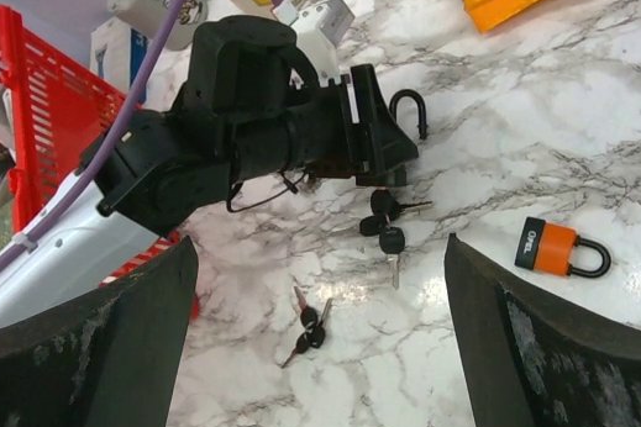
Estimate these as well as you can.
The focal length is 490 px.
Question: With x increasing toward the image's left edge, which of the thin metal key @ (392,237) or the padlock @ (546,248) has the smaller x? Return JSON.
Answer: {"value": "the padlock"}

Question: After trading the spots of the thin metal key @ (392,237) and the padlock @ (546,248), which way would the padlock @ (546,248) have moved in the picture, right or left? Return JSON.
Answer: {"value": "left"}

